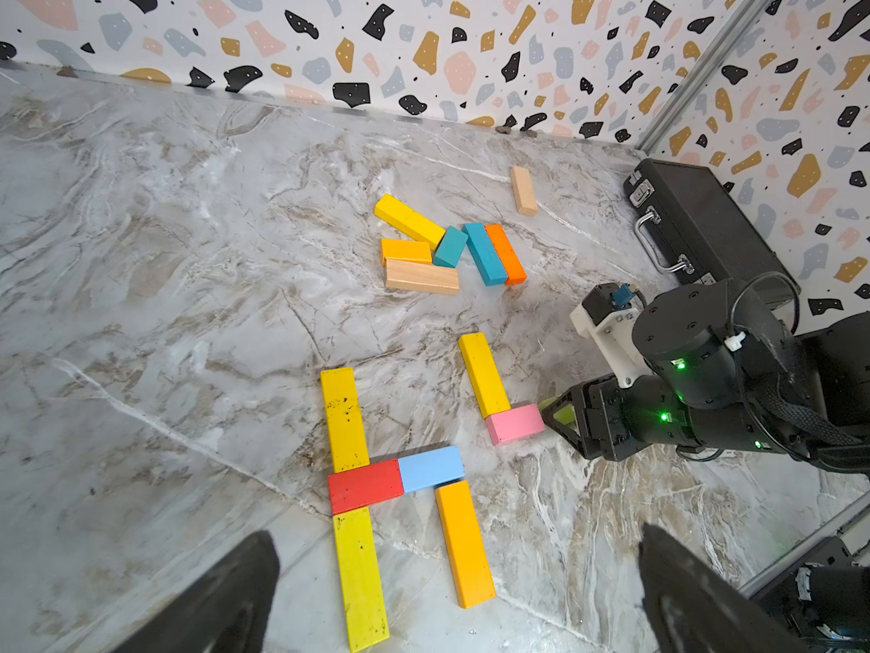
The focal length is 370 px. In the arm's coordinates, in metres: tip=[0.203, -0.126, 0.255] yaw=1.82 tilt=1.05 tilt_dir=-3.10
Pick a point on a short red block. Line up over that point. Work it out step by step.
Short red block: pixel (362, 486)
Spot straight below the gripper: (354, 567)
Offset right in the picture ≈ 0.000 m
Offset up in the picture ≈ 0.055 m
Picture right, in the arm's axes = (cos(yaw), sin(yaw)) = (cos(1.82), sin(1.82)) = (-0.247, 0.969)
Picture up, in the arm's axes = (-sin(yaw), cos(yaw)) = (-0.969, -0.247)
Move = offset right × picture right + offset up × picture up = 0.000 × (-0.247, 0.969) + 0.055 × (-0.969, -0.247) = (-0.053, -0.014) m
Target = tip + move = (0.203, -0.126) + (-0.053, -0.014) = (0.150, -0.140) m
Distance to move = √((-0.053)² + (-0.014)²) = 0.055 m
Lined up already (within 0.02 m)? 0.055 ≥ 0.02, so no
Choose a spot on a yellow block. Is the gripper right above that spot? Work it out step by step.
Yellow block: pixel (475, 588)
Spot straight below the gripper: (354, 567)
Offset right in the picture ≈ 0.100 m
Offset up in the picture ≈ -0.015 m
Picture right, in the arm's axes = (cos(yaw), sin(yaw)) = (cos(1.82), sin(1.82)) = (-0.247, 0.969)
Picture up, in the arm's axes = (-sin(yaw), cos(yaw)) = (-0.969, -0.247)
Move = offset right × picture right + offset up × picture up = 0.100 × (-0.247, 0.969) + (-0.015) × (-0.969, -0.247) = (-0.010, 0.101) m
Target = tip + move = (0.203, -0.126) + (-0.010, 0.101) = (0.193, -0.025) m
Distance to move = √((-0.010)² + 0.101²) = 0.101 m
Lined up (within 0.02 m)? 0.101 ≥ 0.02, so no
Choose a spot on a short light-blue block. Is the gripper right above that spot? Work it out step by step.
Short light-blue block: pixel (432, 468)
Spot straight below the gripper: (354, 567)
Offset right in the picture ≈ 0.060 m
Offset up in the picture ≈ 0.073 m
Picture right, in the arm's axes = (cos(yaw), sin(yaw)) = (cos(1.82), sin(1.82)) = (-0.247, 0.969)
Picture up, in the arm's axes = (-sin(yaw), cos(yaw)) = (-0.969, -0.247)
Move = offset right × picture right + offset up × picture up = 0.060 × (-0.247, 0.969) + 0.073 × (-0.969, -0.247) = (-0.086, 0.040) m
Target = tip + move = (0.203, -0.126) + (-0.086, 0.040) = (0.117, -0.086) m
Distance to move = √((-0.086)² + 0.040²) = 0.095 m
Lined up (within 0.02 m)? 0.095 ≥ 0.02, so no
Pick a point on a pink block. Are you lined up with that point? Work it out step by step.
Pink block: pixel (511, 425)
Spot straight below the gripper: (354, 567)
Offset right in the picture ≈ 0.145 m
Offset up in the picture ≈ 0.120 m
Picture right, in the arm's axes = (cos(yaw), sin(yaw)) = (cos(1.82), sin(1.82)) = (-0.247, 0.969)
Picture up, in the arm's axes = (-sin(yaw), cos(yaw)) = (-0.969, -0.247)
Move = offset right × picture right + offset up × picture up = 0.145 × (-0.247, 0.969) + 0.120 × (-0.969, -0.247) = (-0.152, 0.111) m
Target = tip + move = (0.203, -0.126) + (-0.152, 0.111) = (0.051, -0.015) m
Distance to move = √((-0.152)² + 0.111²) = 0.188 m
Lined up (within 0.02 m)? 0.188 ≥ 0.02, so no
